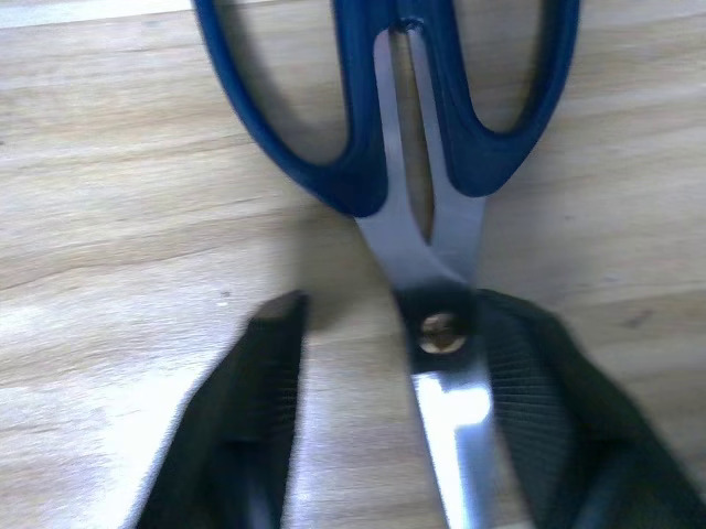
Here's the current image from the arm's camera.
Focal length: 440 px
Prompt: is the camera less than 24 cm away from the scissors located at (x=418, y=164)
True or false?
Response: True

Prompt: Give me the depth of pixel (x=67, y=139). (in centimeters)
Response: Around 9.8 cm

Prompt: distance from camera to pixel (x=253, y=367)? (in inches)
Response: Around 2.9 in

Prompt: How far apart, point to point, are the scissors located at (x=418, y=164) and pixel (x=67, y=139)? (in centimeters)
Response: Around 8.0 cm

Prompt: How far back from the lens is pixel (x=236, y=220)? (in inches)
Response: Around 4.0 in

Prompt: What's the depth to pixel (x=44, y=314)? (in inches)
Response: Around 4.0 in

